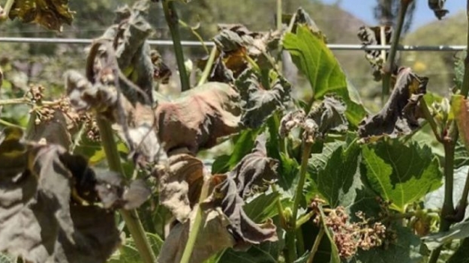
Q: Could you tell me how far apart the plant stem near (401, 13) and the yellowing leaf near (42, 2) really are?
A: 0.41 m
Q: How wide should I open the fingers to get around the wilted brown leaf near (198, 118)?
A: 0.06 m
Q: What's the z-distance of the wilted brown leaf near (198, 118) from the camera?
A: 1.10 m
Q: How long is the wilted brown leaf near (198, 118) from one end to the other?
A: 0.09 m
